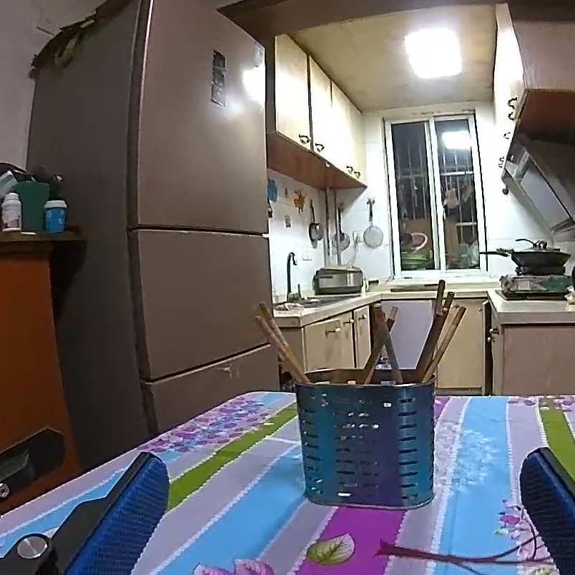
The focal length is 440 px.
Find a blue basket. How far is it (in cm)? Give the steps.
Location: (365, 439)
Endpoints: (301, 439), (433, 439)
Size in pixels = 433 - 301 = 132 px
Actual size ≈ 14.0 cm
Depth = focal length × actual size / size in pixels = 440 × 14.0 / 132 = 46.7 cm
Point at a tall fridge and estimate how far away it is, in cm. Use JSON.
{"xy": [151, 126], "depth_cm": 88.8}
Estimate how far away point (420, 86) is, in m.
2.921
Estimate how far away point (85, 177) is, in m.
0.958
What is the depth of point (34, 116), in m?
1.067
